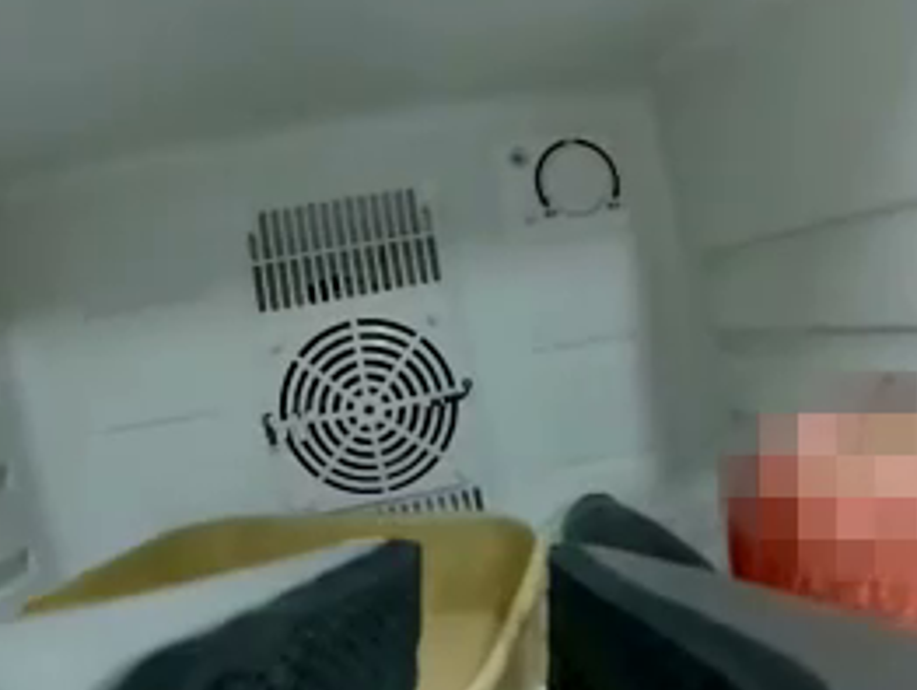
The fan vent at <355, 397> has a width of 8.4 centimeters.
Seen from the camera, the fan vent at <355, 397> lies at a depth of 23.8 centimeters.
